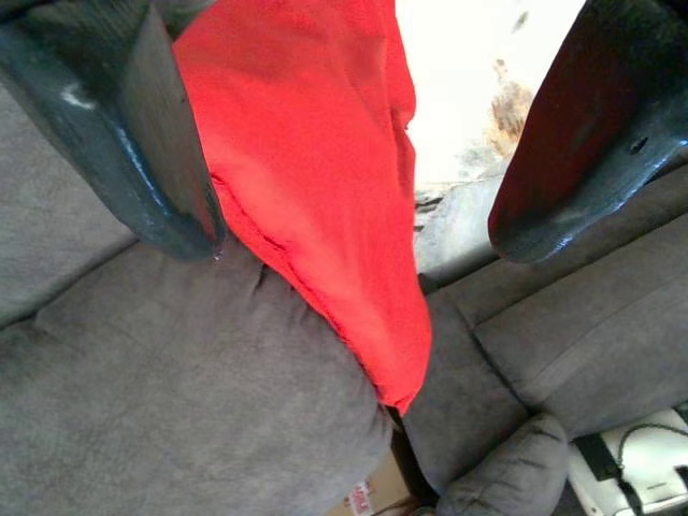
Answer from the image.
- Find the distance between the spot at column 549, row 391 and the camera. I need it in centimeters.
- 84 centimetres
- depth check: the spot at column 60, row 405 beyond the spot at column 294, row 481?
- Nope
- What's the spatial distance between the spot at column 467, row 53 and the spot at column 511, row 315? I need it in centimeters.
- 54 centimetres
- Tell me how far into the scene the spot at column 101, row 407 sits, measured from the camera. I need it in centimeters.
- 25 centimetres
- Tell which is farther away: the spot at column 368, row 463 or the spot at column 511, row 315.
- The spot at column 511, row 315
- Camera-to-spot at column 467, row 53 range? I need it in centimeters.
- 74 centimetres
